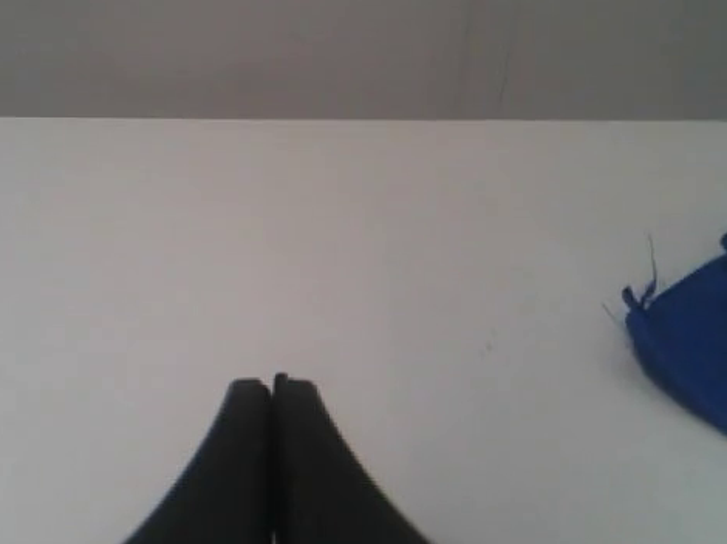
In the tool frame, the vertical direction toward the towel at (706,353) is down.
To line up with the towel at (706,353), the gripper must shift right.
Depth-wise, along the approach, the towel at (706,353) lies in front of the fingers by 10.6 inches.
